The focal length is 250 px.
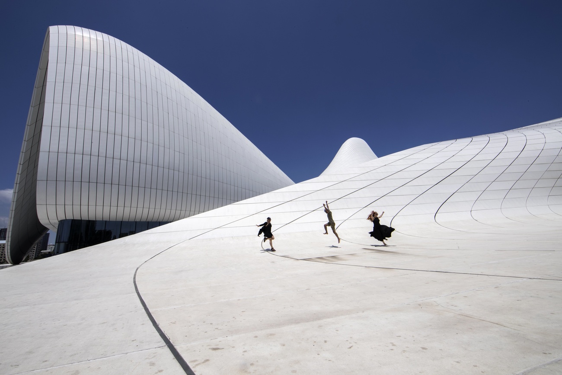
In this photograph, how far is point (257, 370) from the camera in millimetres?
1647

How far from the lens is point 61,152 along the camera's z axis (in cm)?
1297

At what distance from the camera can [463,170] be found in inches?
669

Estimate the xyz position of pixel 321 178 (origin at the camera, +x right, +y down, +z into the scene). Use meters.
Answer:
(2.56, -0.55, 15.84)

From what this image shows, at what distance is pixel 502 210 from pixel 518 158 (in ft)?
18.1

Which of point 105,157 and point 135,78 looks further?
point 135,78

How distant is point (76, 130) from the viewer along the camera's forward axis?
44.0ft

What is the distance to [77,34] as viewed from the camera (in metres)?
15.1

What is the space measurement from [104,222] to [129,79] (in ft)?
30.4

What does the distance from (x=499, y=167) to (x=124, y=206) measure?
2449 centimetres

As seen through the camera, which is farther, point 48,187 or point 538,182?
point 538,182

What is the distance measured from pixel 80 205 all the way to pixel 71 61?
27.0ft

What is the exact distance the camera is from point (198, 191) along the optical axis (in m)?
19.4

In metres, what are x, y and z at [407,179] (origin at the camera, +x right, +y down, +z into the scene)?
(8.28, -0.51, 16.44)

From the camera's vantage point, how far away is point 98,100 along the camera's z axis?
14.5 meters

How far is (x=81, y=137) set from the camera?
1352 centimetres

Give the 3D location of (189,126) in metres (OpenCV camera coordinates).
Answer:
(-7.21, -4.82, 19.66)

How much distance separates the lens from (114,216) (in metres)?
15.3

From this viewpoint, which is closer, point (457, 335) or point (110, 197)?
point (457, 335)

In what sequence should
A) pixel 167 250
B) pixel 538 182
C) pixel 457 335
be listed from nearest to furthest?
pixel 457 335 → pixel 167 250 → pixel 538 182

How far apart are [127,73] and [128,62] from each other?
43.3 inches

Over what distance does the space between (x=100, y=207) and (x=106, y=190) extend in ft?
3.57

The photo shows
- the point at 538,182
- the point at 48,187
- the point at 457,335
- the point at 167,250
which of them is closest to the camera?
the point at 457,335
